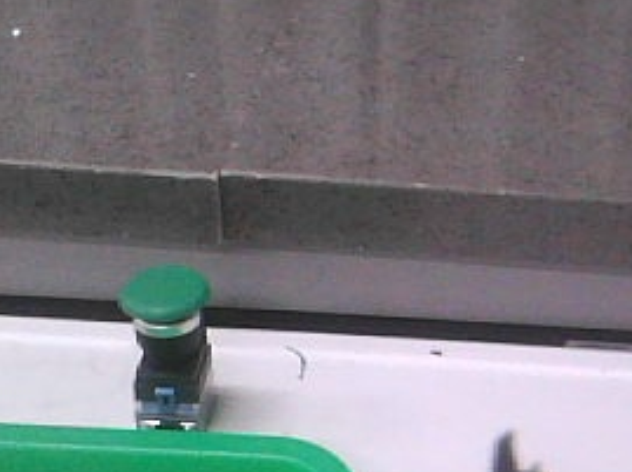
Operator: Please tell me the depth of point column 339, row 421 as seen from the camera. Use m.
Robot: 0.552m or so.
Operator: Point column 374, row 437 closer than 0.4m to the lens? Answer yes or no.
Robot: no
